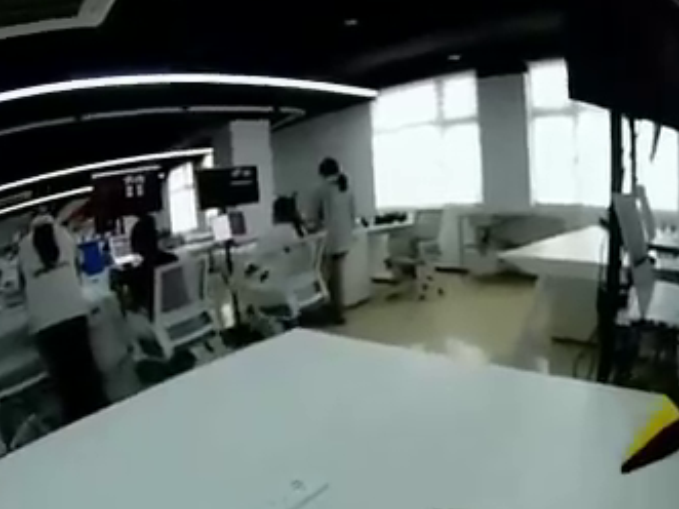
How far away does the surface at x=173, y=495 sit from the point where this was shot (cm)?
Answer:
53.3 centimeters
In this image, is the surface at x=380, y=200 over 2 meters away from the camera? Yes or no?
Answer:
yes
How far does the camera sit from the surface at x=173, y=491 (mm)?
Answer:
543 millimeters
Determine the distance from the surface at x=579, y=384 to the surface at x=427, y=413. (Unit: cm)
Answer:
29.3 centimeters
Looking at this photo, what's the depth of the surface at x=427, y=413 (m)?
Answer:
0.672 meters
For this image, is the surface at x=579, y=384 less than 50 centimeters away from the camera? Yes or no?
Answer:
no
